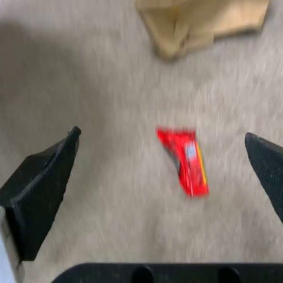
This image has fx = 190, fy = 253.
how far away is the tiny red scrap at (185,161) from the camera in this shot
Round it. 24 cm
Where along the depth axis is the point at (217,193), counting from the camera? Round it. 23 cm
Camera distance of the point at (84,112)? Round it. 29 cm
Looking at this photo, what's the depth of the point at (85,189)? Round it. 25 cm
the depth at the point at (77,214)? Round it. 24 cm
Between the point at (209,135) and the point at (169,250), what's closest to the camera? the point at (169,250)
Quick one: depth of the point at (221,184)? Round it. 24 cm
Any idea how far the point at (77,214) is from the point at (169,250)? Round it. 12 cm
